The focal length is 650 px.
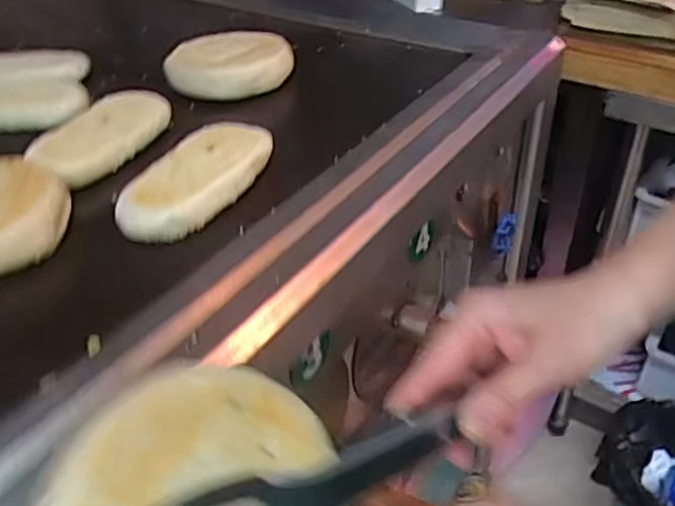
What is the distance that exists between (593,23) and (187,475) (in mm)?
920

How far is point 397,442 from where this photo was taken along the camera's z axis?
29.8 cm

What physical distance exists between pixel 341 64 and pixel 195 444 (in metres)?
0.55

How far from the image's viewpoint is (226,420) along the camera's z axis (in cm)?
24.5

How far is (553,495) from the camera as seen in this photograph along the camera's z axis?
1332 millimetres

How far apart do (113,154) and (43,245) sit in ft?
0.42

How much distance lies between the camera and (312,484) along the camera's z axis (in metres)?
0.26

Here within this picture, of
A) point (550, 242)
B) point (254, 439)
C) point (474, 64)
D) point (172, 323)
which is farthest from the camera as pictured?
point (550, 242)

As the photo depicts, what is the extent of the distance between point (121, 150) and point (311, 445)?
1.210 ft

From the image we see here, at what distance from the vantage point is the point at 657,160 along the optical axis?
1147 mm

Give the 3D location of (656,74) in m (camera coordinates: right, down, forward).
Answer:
(0.444, -0.250, 0.908)

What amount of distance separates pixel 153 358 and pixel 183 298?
0.06m

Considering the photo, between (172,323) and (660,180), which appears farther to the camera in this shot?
(660,180)

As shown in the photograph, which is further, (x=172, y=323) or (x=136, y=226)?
(x=136, y=226)

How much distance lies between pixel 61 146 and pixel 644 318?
0.46 meters

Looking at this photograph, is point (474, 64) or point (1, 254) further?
point (474, 64)

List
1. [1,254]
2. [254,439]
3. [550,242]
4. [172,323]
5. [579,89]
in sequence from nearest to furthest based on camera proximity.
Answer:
[254,439] → [172,323] → [1,254] → [579,89] → [550,242]

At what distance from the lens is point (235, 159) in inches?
20.21

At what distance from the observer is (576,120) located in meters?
1.02

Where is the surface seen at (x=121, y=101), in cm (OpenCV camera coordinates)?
(-20.1, -14.1, 60.7)

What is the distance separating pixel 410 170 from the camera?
0.53m

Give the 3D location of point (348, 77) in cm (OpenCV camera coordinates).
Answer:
(1.2, -19.0, 70.8)

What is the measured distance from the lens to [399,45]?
75.0 cm
